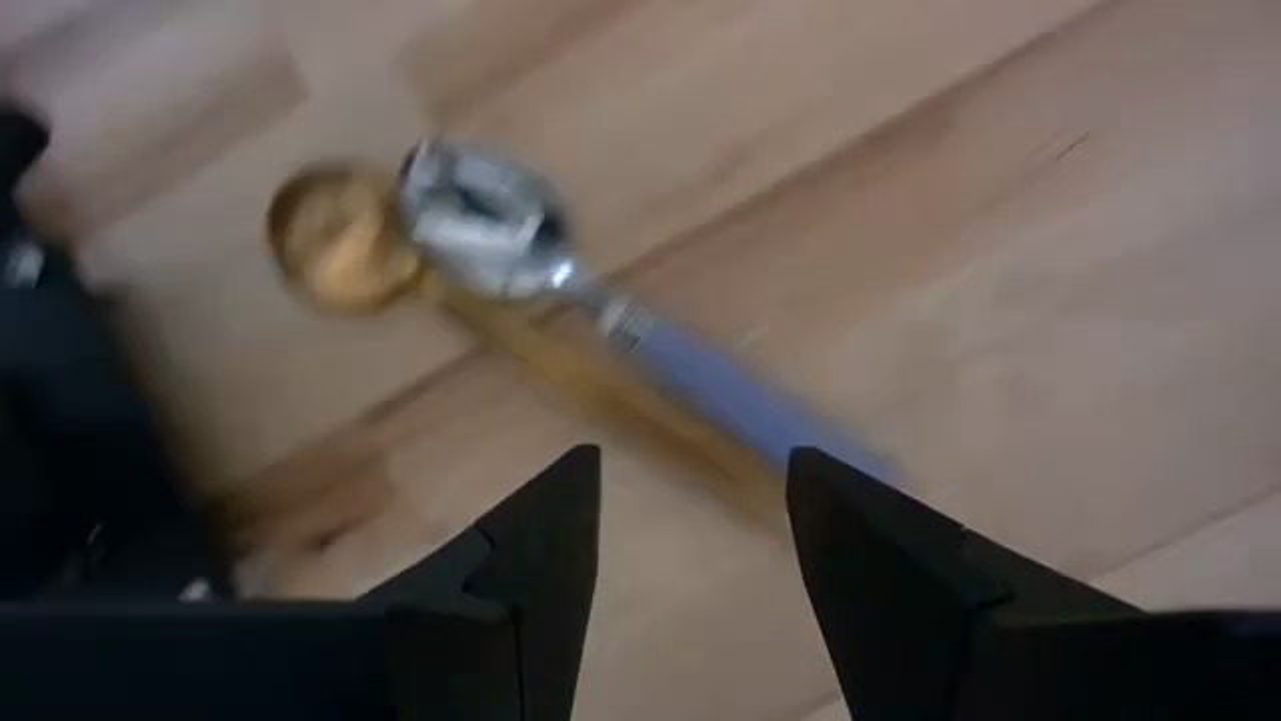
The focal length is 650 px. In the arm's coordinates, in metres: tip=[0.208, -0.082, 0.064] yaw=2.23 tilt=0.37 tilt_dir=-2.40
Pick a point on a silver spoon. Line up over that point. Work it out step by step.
Silver spoon: at (599, 301)
Spot straight below the gripper: (690, 439)
Gap right in the picture ≈ -0.026 m
Gap up in the picture ≈ 0.039 m
Picture right, in the arm's axes = (cos(yaw), sin(yaw)) = (cos(2.23), sin(2.23)) = (-0.612, 0.790)
Picture up, in the arm's axes = (-sin(yaw), cos(yaw)) = (-0.790, -0.612)
Move = gap right × picture right + gap up × picture up = -0.026 × (-0.612, 0.790) + 0.039 × (-0.790, -0.612) = (-0.015, -0.044) m
New position = tip + move = (0.208, -0.082) + (-0.015, -0.044) = (0.193, -0.126) m
Distance to move = √((-0.015)² + (-0.044)²) = 0.046 m
Lined up before the move (within 0.02 m)? 0.046 ≥ 0.02, so no
